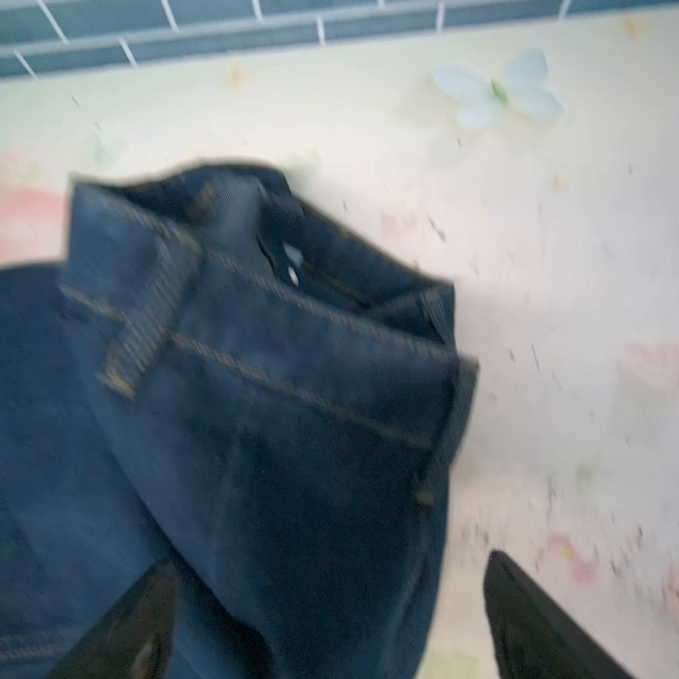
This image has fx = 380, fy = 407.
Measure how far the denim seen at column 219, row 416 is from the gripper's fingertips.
8.5 cm.
